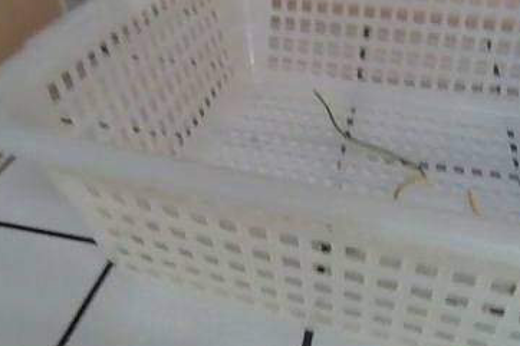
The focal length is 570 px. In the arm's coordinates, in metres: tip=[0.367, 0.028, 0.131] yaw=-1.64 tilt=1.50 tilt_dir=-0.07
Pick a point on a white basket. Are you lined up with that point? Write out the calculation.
White basket: pixel (171, 114)
Where the gripper would land, going straight down: below the picture
Offset right in the picture ≈ -0.046 m
Offset up in the picture ≈ 0.228 m
Picture right, in the arm's axes = (cos(yaw), sin(yaw)) = (cos(-1.64), sin(-1.64)) = (-0.069, -0.998)
Picture up, in the arm's axes = (-sin(yaw), cos(yaw)) = (0.998, -0.069)
Move = offset right · picture right + offset up · picture up = -0.046 · (-0.069, -0.998) + 0.228 · (0.998, -0.069) = (0.231, 0.030) m
Target = tip + move = (0.367, 0.028) + (0.231, 0.030) = (0.598, 0.058) m
Length of the move = √(0.231² + 0.030²) = 0.233 m
Lined up (within 0.02 m)? 0.233 ≥ 0.02, so no
